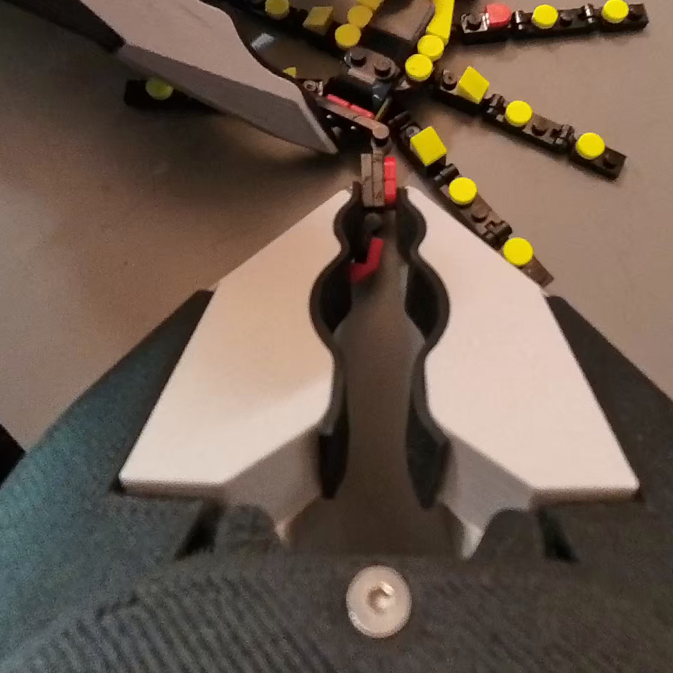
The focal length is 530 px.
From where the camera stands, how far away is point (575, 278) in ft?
0.491

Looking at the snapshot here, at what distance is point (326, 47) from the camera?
0.162 meters

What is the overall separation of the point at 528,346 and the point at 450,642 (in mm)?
44

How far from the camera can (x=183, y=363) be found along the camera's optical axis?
0.085m

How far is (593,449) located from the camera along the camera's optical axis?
6.9 centimetres

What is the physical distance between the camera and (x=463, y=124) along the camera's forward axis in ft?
0.520

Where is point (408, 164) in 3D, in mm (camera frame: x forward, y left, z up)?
(159, -24, 56)

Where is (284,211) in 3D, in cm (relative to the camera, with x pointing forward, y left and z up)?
(16.1, 1.5, 4.1)

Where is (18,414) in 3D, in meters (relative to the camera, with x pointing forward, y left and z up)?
(0.160, 0.086, -0.018)

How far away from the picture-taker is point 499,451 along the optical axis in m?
0.070

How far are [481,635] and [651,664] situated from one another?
0.58 inches

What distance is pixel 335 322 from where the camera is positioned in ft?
0.355

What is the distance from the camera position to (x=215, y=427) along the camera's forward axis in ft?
0.249

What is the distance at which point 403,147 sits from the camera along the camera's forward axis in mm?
156
